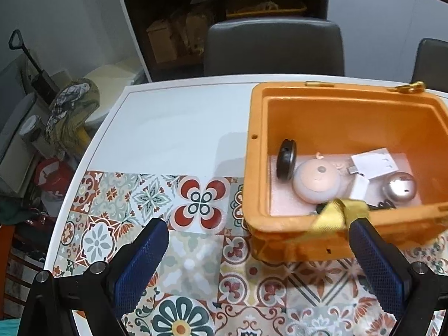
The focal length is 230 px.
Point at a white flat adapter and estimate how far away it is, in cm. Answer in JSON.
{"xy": [373, 162], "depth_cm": 34.0}
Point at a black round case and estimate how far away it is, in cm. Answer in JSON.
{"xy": [286, 160], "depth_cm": 31.5}
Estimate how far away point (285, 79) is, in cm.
53.3
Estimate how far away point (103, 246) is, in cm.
30.3
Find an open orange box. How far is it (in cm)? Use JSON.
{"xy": [258, 142], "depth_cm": 22.9}
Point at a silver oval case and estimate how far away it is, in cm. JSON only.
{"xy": [400, 188], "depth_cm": 29.8}
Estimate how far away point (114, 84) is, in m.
1.07
